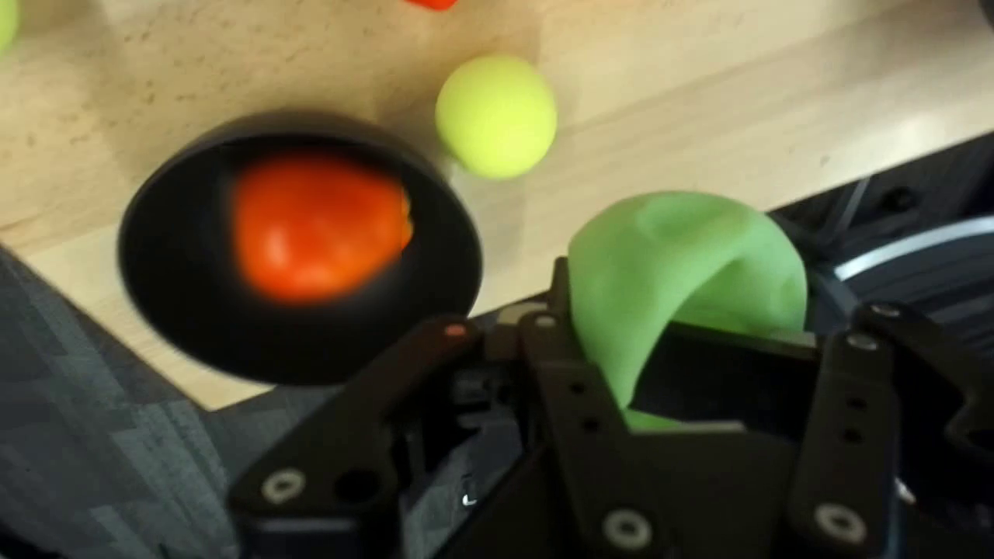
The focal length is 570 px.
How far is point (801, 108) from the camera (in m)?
0.338
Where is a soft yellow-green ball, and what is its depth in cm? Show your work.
Pixel: (495, 109)
Endpoints: (454, 72), (541, 158)
Size in pixels = √((541 - 454)² + (158 - 72)²) = 122 px
Real size ≈ 5.7 cm
Depth = focal length × real size / size in pixels = 570 × 5.7 / 122 = 26.6 cm
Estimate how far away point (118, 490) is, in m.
1.668
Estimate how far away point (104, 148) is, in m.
0.284
